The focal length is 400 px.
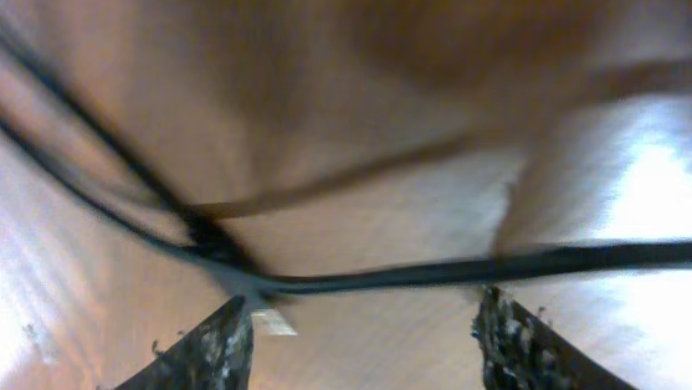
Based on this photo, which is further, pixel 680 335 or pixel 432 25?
pixel 680 335

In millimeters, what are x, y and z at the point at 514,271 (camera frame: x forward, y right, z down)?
(91, 38, 17)

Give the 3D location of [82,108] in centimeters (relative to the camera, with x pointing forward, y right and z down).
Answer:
(10.8, -7.0, -2.3)

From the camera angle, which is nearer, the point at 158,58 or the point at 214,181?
the point at 158,58

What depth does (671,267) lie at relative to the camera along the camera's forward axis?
3.08 inches

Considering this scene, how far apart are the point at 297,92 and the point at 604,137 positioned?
0.06 meters

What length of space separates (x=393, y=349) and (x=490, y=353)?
49mm

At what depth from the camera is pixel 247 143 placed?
9.5 cm

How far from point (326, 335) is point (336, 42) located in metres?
0.10

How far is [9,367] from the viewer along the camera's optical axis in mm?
365

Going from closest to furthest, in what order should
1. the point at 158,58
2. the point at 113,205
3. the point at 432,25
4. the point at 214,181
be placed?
the point at 432,25 → the point at 158,58 → the point at 214,181 → the point at 113,205

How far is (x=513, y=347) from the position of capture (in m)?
0.07

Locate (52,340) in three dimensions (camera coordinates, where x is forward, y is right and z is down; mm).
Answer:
(265, -190, 94)

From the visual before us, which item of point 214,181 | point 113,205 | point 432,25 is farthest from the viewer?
point 113,205

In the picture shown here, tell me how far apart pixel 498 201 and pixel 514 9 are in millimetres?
38

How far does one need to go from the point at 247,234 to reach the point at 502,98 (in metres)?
0.08

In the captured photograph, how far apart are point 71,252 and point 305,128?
0.452 ft

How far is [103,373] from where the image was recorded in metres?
0.28

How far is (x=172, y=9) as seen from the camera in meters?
0.08

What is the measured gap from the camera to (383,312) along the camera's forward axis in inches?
4.73

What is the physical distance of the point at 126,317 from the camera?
0.19 metres

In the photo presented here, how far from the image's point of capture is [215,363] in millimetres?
75

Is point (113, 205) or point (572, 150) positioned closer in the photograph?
point (572, 150)
